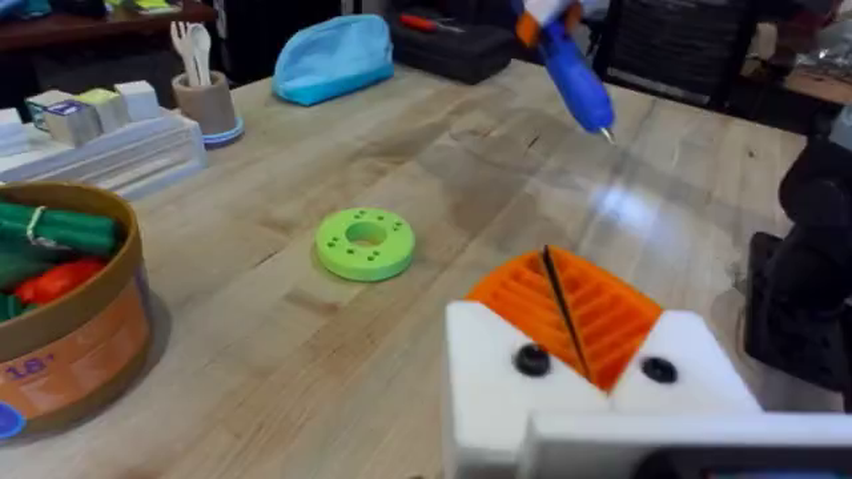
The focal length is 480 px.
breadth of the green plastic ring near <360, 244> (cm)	9
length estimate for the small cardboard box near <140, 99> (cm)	4
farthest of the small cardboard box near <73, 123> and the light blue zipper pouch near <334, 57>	light blue zipper pouch
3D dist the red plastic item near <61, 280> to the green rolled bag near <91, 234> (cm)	3
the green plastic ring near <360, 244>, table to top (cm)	2
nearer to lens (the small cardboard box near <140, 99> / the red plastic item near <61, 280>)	red plastic item
